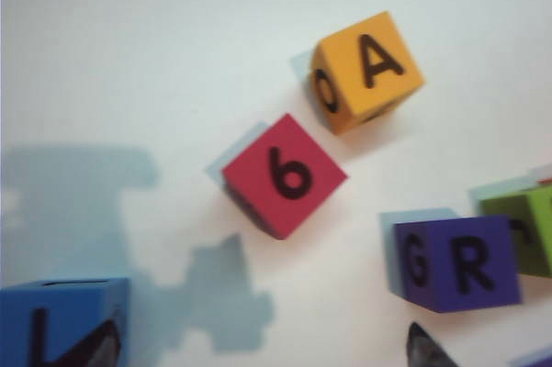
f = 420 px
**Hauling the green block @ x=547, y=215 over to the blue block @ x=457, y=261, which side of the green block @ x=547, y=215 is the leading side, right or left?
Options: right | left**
left

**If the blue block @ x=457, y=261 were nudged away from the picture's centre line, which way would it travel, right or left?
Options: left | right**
right

